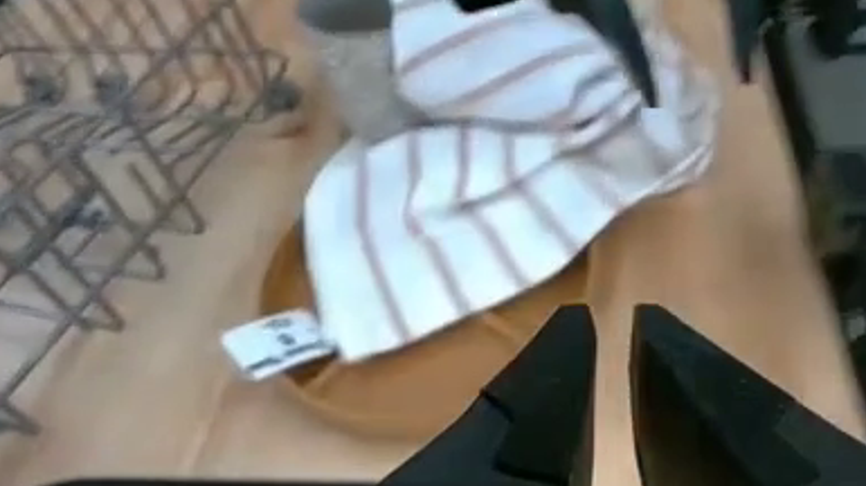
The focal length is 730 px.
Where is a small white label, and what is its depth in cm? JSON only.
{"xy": [273, 343], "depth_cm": 36.7}
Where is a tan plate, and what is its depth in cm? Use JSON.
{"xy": [392, 397], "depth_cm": 36.0}
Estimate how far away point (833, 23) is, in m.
0.759
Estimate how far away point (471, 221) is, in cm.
40.6
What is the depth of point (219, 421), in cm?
36.7
